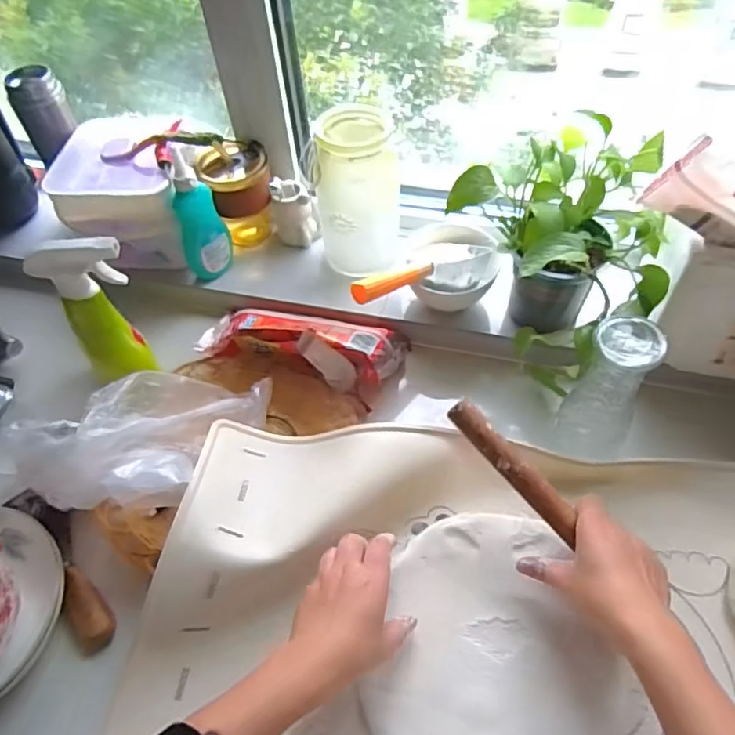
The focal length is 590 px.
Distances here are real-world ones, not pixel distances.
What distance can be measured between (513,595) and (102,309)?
48.8 centimetres

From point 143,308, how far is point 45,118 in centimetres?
25.5

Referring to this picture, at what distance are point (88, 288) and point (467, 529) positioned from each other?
441 mm

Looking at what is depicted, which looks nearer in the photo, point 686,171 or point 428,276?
point 686,171

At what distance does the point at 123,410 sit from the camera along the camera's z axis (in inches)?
21.06

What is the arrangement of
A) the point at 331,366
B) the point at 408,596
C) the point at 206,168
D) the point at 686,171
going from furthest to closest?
the point at 206,168 > the point at 331,366 > the point at 408,596 > the point at 686,171

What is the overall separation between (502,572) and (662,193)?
1.192ft

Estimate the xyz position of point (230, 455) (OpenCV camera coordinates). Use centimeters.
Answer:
(-13.5, 8.7, 58.3)

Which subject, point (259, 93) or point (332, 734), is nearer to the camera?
point (332, 734)

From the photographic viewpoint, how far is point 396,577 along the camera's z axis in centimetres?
54.0

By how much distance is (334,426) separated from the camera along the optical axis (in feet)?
2.039

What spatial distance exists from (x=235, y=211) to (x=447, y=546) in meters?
0.468

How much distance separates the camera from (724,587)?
532mm

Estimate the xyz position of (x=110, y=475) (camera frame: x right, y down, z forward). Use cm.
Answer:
(-21.1, 8.9, 48.6)

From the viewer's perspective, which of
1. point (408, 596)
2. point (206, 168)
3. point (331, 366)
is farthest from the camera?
point (206, 168)

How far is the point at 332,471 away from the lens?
59.3 cm

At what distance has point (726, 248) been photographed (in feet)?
1.689

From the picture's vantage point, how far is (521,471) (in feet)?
1.685

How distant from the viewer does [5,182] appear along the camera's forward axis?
0.819 m

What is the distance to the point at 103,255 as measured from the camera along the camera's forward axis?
0.556m

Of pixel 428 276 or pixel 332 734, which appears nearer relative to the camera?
pixel 332 734

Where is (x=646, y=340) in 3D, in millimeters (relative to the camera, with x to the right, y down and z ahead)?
(231, -22, 488)

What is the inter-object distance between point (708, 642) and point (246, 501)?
1.401 feet
